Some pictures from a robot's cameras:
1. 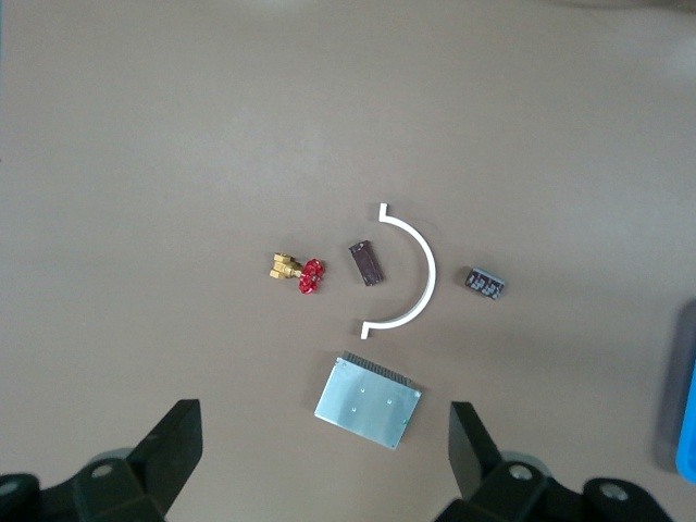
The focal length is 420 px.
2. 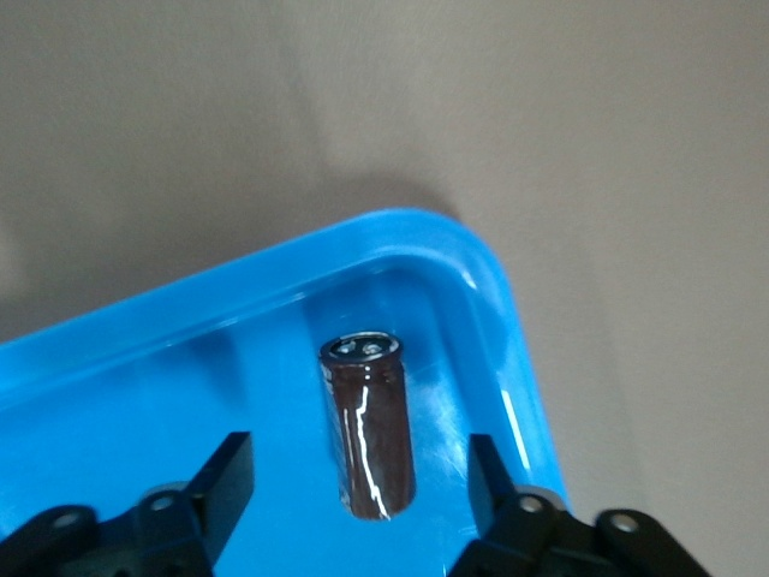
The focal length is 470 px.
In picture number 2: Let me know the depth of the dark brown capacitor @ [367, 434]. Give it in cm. That's 15.8 cm.
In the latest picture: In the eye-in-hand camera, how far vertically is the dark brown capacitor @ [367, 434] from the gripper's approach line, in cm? I'd say 1.5 cm up.
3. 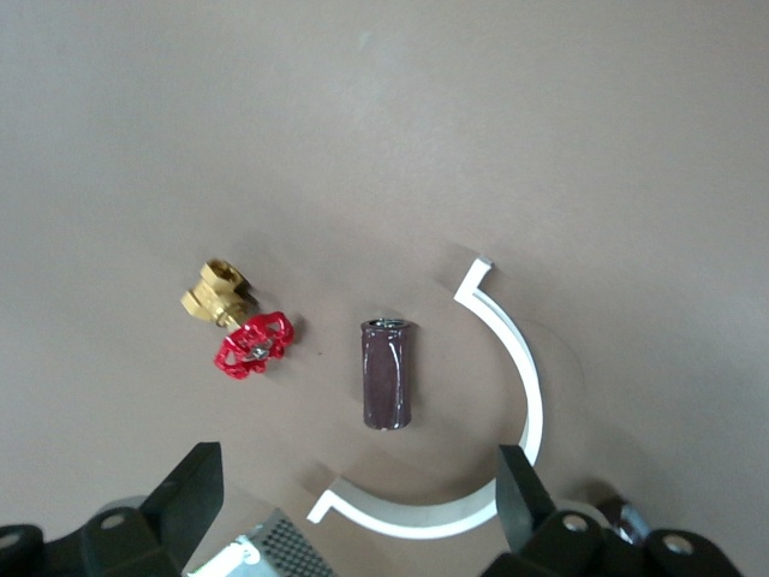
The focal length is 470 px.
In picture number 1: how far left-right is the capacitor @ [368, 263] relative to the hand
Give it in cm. Best guess: 3.3 cm to the right.
